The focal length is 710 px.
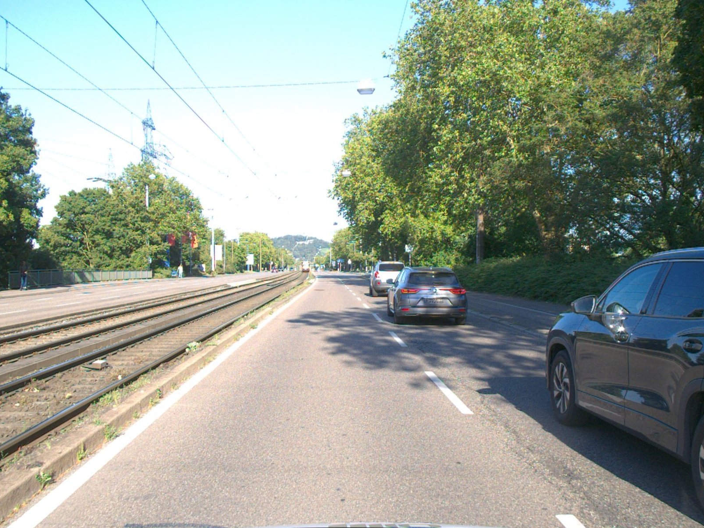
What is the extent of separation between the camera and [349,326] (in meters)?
17.5

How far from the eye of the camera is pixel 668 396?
4917 mm

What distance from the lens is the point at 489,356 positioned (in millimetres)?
11985

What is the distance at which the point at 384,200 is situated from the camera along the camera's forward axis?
7899 cm

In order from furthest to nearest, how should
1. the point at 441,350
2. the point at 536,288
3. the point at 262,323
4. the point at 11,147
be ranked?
the point at 11,147
the point at 536,288
the point at 262,323
the point at 441,350

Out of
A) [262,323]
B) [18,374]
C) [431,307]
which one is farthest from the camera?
[262,323]

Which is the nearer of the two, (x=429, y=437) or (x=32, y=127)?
(x=429, y=437)

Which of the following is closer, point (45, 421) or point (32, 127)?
point (45, 421)

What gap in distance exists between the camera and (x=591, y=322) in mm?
6420

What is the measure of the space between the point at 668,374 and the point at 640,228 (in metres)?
18.2

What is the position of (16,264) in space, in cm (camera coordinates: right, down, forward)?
(-2370, 5, 5000)

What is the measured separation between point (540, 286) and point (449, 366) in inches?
733

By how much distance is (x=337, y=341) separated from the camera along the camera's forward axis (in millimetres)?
14110

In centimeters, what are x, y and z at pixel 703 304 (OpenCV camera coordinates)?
(230, 25, 466)

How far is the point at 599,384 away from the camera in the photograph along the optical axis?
20.3 ft

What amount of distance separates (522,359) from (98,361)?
723 centimetres

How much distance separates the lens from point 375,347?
1308cm

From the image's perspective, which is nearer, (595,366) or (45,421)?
(595,366)

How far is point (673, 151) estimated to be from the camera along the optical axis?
2518 centimetres

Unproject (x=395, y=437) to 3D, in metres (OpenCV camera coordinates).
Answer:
(0.39, 1.47, 6.34)

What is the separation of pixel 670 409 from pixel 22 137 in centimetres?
4886

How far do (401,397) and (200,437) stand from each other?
9.06 feet

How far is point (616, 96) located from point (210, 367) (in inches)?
897
